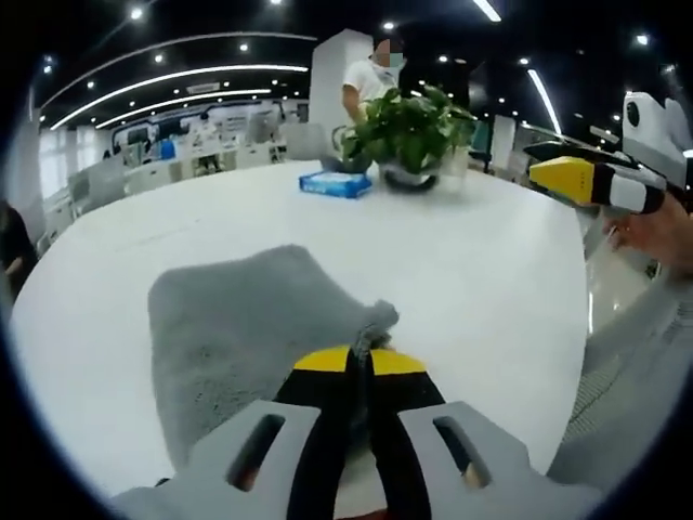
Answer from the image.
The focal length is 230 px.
From the viewpoint of this photo, the folded grey terry towel near 233,335 is 5.2 inches away.
The depth of the round white table near 476,283 is 10.3 inches.
The spot at pixel 229,106 appears at a camera distance of 166.0 inches.
From the viewpoint of this photo, the spot at pixel 229,72 is 132.3 inches away.
Looking at the spot at pixel 453,225 and the spot at pixel 267,105, the one further back is the spot at pixel 267,105.
